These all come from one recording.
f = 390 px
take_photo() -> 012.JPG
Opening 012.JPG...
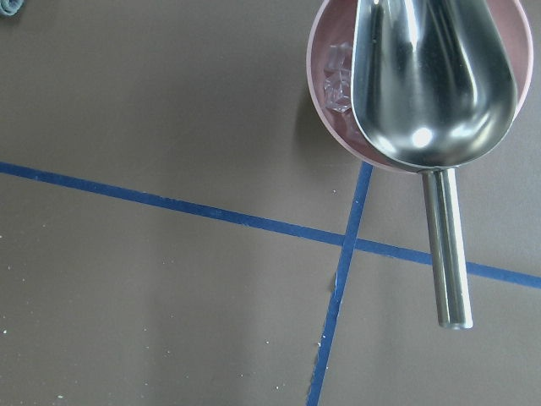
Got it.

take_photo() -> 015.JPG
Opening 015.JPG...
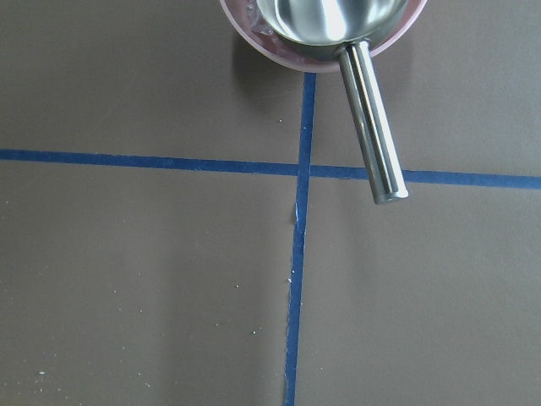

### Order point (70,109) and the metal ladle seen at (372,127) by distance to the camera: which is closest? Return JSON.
{"result": "metal ladle seen at (372,127)"}

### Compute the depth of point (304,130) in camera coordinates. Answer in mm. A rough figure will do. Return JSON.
{"result_mm": 333}

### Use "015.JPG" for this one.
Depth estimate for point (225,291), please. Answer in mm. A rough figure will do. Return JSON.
{"result_mm": 344}

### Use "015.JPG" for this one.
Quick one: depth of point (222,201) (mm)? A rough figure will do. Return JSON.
{"result_mm": 342}

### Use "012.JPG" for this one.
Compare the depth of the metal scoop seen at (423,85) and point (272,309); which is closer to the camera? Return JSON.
{"result": "metal scoop seen at (423,85)"}

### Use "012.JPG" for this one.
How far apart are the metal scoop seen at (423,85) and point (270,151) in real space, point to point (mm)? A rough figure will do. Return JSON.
{"result_mm": 136}

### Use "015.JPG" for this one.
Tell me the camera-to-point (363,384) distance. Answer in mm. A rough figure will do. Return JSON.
{"result_mm": 333}

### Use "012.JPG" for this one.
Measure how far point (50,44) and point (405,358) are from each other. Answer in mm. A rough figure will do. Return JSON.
{"result_mm": 421}

